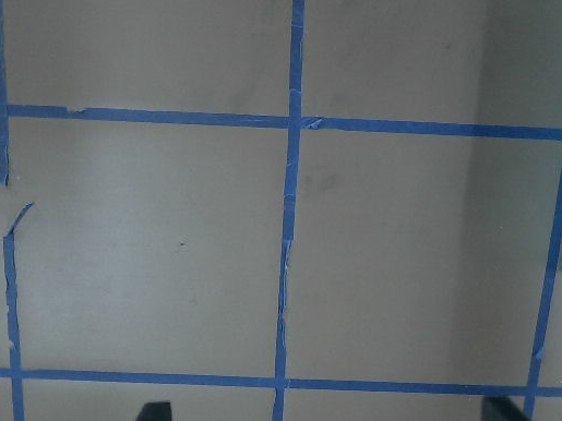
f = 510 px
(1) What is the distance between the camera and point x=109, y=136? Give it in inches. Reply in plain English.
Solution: Looking through the camera, point x=109, y=136 is about 17.0 in away.
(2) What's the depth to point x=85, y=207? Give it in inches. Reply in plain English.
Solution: Relative to the camera, point x=85, y=207 sits at a depth of 17.5 in.
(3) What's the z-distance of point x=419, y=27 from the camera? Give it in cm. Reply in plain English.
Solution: Point x=419, y=27 appears at a camera distance of 41.7 cm.
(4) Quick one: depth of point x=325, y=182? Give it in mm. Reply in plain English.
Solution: The z-distance from the camera to point x=325, y=182 is 439 mm.
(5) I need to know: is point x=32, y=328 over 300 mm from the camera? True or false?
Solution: true
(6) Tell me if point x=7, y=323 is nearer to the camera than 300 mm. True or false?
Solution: false
